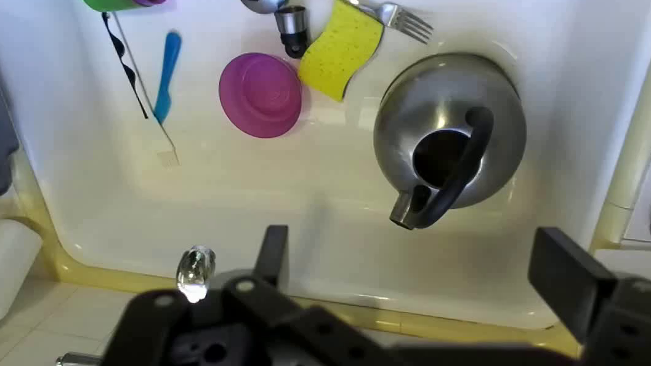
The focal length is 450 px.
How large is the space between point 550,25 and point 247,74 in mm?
380

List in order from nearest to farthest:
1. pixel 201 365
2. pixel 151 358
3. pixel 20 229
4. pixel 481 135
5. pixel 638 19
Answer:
pixel 151 358 < pixel 201 365 < pixel 638 19 < pixel 481 135 < pixel 20 229

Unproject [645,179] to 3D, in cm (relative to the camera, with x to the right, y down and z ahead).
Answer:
(35.0, -0.4, 49.6)

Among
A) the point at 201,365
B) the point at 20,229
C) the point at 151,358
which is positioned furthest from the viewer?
the point at 20,229

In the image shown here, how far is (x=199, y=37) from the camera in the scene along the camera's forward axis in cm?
63.8

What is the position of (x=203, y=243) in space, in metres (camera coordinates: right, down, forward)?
(-0.186, 0.093, 0.685)

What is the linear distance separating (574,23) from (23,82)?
2.206 feet

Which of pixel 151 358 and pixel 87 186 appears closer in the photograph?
pixel 151 358

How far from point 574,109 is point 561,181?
9.2cm

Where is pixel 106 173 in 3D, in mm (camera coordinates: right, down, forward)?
(-352, -16, 727)

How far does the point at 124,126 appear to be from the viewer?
0.730 meters

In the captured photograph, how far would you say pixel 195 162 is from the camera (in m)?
0.736

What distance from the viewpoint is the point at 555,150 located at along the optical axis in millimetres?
572

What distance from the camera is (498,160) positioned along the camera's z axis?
0.553m

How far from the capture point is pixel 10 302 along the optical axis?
0.593 m

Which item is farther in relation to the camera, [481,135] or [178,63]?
[178,63]

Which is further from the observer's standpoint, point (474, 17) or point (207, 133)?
point (207, 133)

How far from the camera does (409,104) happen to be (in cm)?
54.2

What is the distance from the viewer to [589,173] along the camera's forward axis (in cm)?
51.9

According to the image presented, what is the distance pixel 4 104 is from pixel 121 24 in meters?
0.199

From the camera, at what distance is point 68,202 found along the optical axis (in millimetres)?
667

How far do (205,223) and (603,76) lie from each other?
568mm

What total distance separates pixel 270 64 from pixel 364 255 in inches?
11.72
